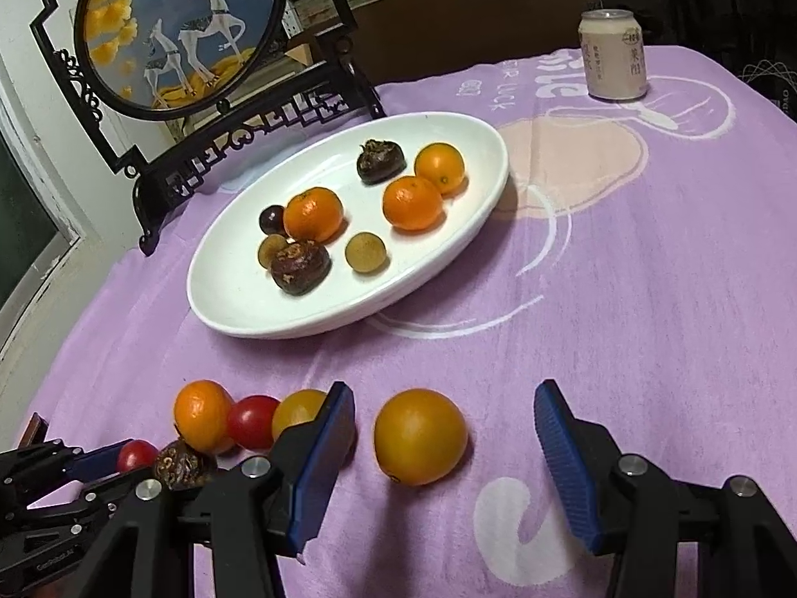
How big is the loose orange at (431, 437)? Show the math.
True span ≈ 3.6 cm
Opposite edges: (373, 437), (469, 437)
Span in the image = 469 − 373 = 96 px
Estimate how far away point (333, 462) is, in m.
0.10
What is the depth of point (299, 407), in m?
0.15
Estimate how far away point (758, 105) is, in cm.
26.0
